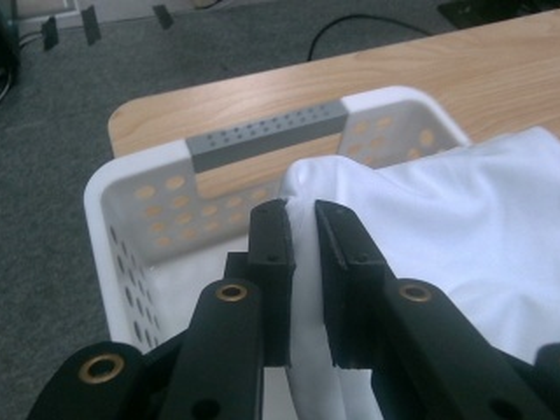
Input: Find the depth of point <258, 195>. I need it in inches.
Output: roughly 8.2 inches
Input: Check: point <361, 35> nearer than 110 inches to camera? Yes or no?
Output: yes
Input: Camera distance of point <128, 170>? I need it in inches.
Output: roughly 6.2 inches
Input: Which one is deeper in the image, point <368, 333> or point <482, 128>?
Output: point <482, 128>
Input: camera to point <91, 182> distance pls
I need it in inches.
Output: roughly 6.0 inches
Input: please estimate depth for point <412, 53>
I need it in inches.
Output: roughly 13.3 inches
